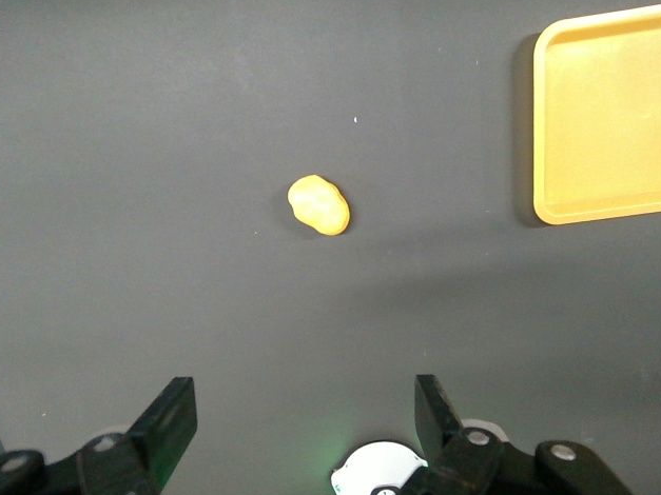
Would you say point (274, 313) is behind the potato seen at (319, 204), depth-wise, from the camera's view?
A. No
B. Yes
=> B.
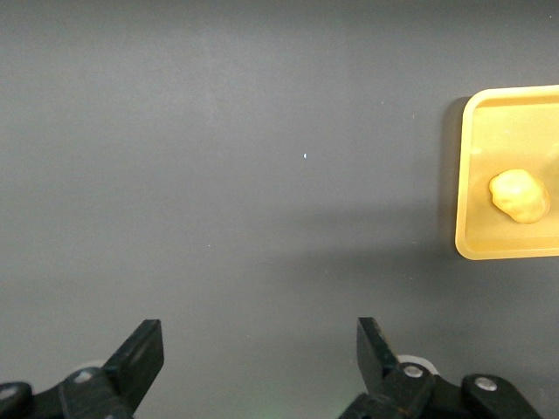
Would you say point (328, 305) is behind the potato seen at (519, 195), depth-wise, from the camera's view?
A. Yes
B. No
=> A.
